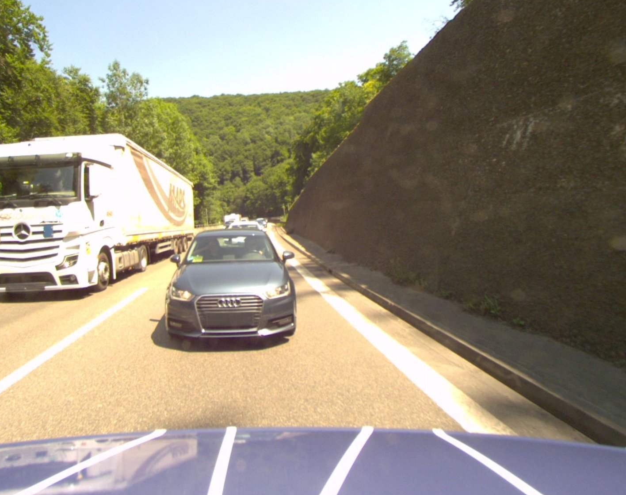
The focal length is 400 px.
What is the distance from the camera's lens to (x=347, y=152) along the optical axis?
17.7m

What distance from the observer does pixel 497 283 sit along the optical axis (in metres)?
5.86

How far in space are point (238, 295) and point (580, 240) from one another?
12.2 feet

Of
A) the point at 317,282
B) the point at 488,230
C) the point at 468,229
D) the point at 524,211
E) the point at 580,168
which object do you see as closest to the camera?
the point at 580,168

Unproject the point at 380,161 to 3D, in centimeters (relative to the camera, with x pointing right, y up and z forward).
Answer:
(179, 251, 1222)

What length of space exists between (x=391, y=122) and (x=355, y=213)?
303cm

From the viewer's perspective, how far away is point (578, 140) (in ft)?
16.8

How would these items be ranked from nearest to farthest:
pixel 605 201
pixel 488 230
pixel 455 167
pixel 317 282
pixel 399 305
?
pixel 605 201 < pixel 488 230 < pixel 399 305 < pixel 455 167 < pixel 317 282

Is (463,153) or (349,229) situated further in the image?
(349,229)

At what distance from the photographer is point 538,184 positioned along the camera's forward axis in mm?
5576

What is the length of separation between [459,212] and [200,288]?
450 cm

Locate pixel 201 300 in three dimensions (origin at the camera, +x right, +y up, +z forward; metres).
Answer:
(-1.34, -0.62, 4.60)

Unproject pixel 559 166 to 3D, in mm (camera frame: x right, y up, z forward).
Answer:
(2768, 963, 5361)

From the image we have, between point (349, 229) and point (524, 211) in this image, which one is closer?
point (524, 211)

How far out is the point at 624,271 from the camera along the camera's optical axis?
14.1ft

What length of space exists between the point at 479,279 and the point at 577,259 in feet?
5.24

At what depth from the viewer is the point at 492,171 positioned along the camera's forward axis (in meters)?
6.59

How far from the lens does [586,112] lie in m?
5.15

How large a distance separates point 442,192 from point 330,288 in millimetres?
3314

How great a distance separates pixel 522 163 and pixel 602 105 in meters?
1.15

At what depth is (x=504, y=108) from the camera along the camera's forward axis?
22.0ft

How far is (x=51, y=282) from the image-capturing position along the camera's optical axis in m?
7.48

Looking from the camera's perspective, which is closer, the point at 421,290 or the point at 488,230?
the point at 488,230
